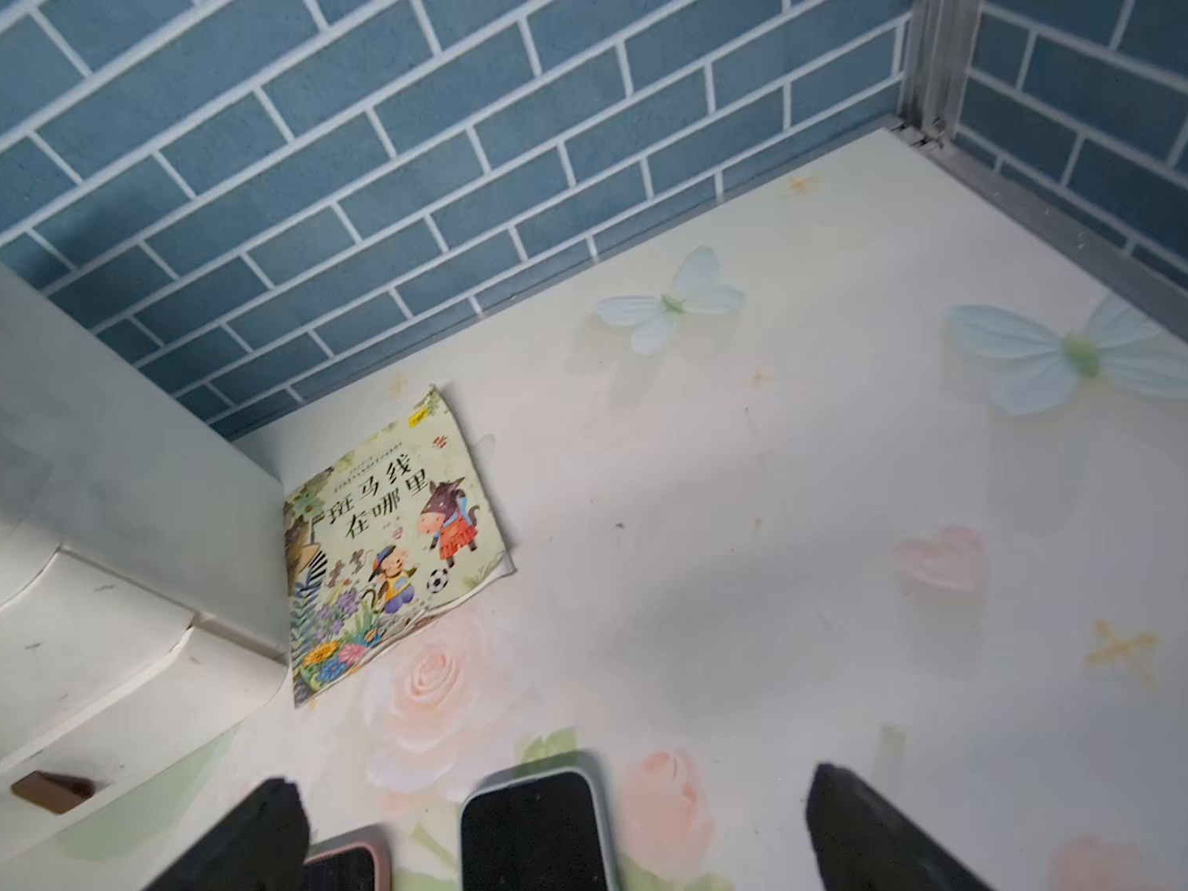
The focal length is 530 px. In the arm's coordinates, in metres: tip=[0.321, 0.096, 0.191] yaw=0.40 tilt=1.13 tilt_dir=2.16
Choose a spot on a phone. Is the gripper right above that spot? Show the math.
Phone: pixel (537, 845)
Spot straight below the gripper: (700, 865)
Error right in the image ≈ -0.073 m
Error up in the image ≈ 0.008 m
Image right, in the arm's axes = (cos(yaw), sin(yaw)) = (cos(0.40), sin(0.40)) = (0.921, 0.389)
Image up, in the arm's axes = (-sin(yaw), cos(yaw)) = (-0.389, 0.921)
Move = error right × image right + error up × image up = -0.073 × (0.921, 0.389) + 0.008 × (-0.389, 0.921) = (-0.070, -0.021) m
New position = tip + move = (0.321, 0.096) + (-0.070, -0.021) = (0.251, 0.075) m
Length of the move = √((-0.070)² + (-0.021)²) = 0.073 m
Lined up (within 0.02 m)? 0.073 ≥ 0.02, so no
